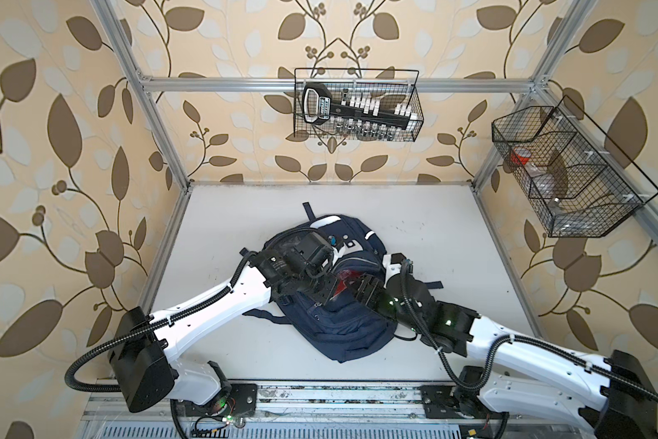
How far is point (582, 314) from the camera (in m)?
0.79
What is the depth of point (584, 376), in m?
0.43
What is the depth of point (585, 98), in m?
0.79
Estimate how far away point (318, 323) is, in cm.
78.6
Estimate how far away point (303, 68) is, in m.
0.91
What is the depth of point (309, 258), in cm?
58.2
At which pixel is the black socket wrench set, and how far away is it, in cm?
(344, 111), 86.5 cm
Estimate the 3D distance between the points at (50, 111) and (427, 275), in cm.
104.9
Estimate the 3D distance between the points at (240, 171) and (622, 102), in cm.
111.2
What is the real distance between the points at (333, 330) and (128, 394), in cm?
46.5
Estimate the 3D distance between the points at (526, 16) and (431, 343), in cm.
86.4
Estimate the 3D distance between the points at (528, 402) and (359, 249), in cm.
51.4
